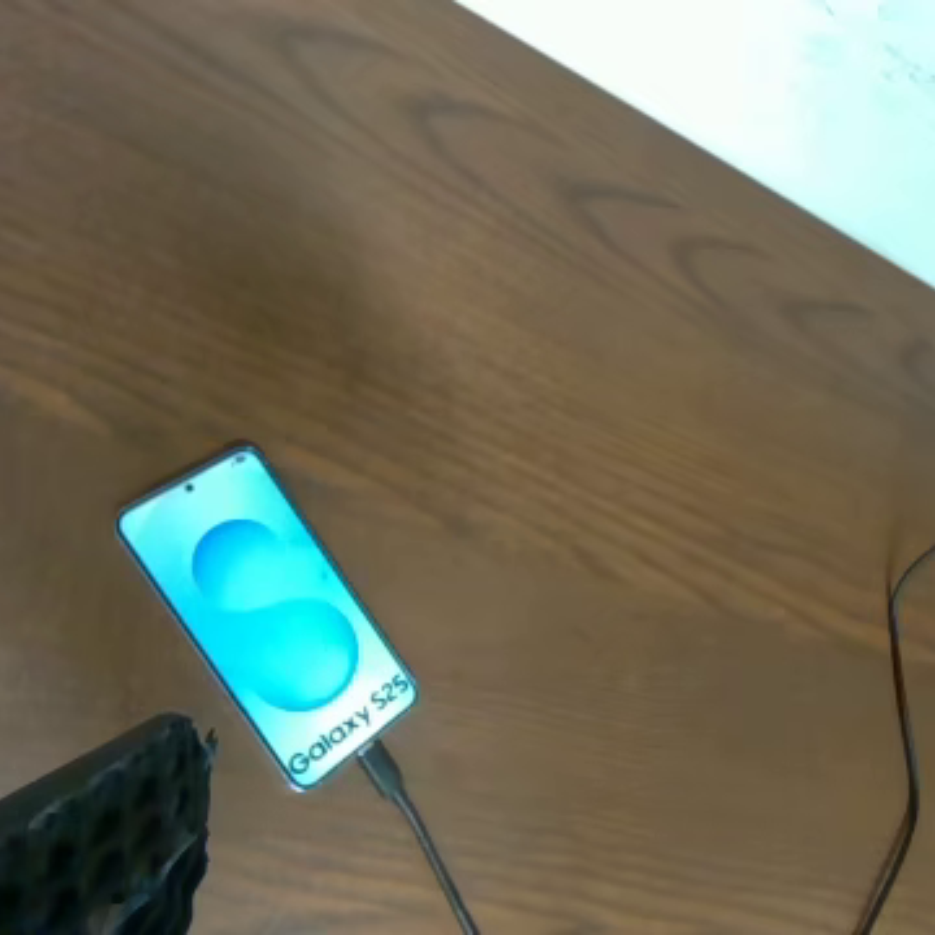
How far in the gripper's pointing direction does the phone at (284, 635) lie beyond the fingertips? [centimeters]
23.5cm or so.
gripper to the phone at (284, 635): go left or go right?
Left.
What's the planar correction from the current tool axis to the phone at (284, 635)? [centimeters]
Shift 13.4cm left and 16.1cm down.
